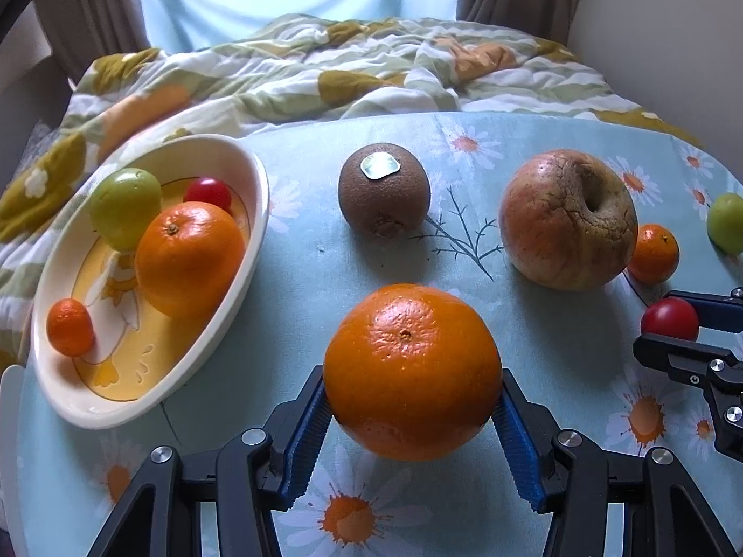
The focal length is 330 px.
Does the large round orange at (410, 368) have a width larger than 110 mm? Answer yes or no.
no
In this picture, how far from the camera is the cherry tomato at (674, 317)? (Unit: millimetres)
127 mm or so.
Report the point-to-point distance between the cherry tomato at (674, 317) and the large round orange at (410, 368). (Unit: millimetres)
About 137 mm, straight-line.
